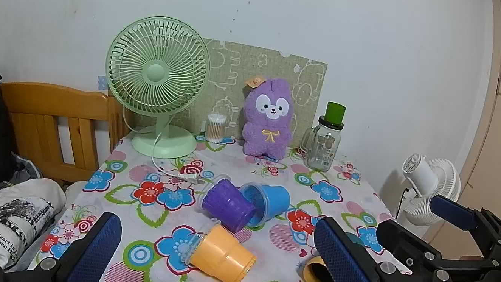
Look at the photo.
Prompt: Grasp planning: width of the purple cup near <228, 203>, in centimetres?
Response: About 8.2cm

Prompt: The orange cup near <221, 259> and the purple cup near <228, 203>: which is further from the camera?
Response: The purple cup

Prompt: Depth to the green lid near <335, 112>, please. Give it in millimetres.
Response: About 542mm

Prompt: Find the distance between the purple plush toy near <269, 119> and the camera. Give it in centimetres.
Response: About 59.4cm

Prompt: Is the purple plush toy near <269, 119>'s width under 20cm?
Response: Yes

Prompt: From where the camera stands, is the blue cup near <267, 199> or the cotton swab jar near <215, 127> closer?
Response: The blue cup

